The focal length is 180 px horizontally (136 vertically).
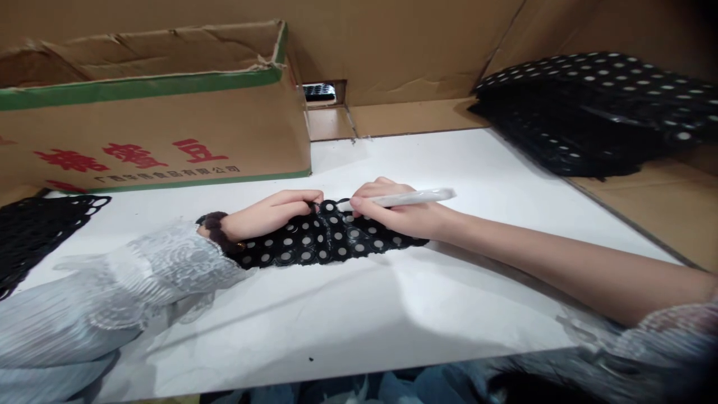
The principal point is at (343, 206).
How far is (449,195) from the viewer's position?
132 mm

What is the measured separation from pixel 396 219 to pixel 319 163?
21.3 centimetres

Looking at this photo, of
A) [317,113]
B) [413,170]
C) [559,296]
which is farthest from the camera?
[317,113]

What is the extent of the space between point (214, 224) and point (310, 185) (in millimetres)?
147

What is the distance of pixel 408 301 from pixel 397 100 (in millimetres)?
530

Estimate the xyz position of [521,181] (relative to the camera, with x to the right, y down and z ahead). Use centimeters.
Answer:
(26.2, -4.8, 26.0)

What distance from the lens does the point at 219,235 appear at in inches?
6.48

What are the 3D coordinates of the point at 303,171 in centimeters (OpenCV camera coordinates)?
(-6.1, -7.1, 27.2)

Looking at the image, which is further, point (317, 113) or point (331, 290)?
point (317, 113)

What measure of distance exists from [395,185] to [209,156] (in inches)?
9.26

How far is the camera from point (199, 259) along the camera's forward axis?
0.16 metres

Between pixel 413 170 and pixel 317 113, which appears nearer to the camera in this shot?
pixel 413 170

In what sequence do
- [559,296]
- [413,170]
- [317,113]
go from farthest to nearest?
[317,113] > [413,170] > [559,296]

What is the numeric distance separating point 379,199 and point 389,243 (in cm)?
7.6

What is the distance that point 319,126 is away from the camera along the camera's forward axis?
0.38 metres

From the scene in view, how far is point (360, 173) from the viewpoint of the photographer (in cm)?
29.3

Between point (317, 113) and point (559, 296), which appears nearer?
point (559, 296)

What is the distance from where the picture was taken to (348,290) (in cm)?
17.4

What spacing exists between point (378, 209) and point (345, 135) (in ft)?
0.91

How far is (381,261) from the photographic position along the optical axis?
0.19m

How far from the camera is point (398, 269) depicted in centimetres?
18.5

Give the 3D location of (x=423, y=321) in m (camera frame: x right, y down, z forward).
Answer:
(0.070, 0.136, 0.155)

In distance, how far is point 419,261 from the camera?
0.624ft
